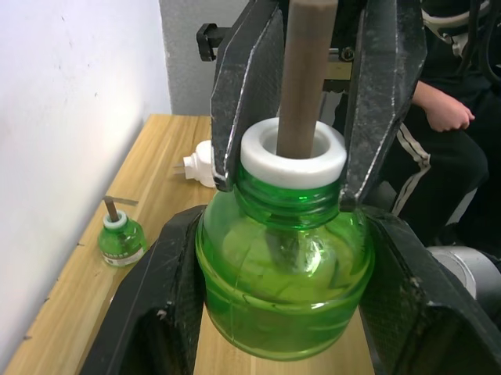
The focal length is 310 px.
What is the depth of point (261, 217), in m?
0.066
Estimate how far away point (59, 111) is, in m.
0.335
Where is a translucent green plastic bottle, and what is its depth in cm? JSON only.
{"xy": [286, 261], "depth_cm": 6.6}
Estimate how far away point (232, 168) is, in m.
0.069
